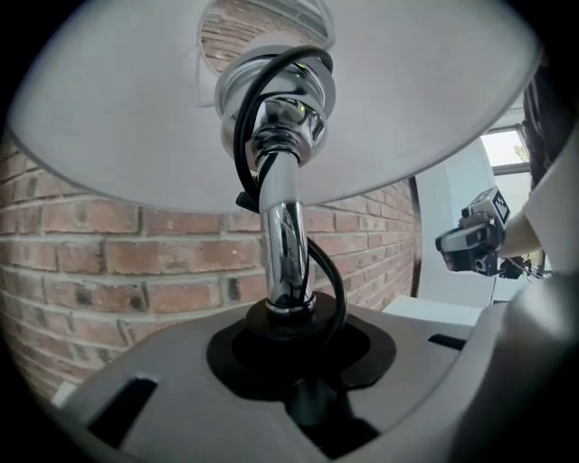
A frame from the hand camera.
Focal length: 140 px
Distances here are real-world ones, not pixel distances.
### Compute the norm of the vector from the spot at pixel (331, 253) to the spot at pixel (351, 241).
About 9.1 cm apart.

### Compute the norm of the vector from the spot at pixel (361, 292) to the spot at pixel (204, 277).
About 44.8 cm apart.

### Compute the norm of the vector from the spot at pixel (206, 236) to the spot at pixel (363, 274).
About 44.7 cm apart.

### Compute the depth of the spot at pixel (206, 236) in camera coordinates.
Roughly 18.6 cm.

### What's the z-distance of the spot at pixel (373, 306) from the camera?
Roughly 45.9 cm.

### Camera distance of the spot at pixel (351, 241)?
37.9 cm, roughly.

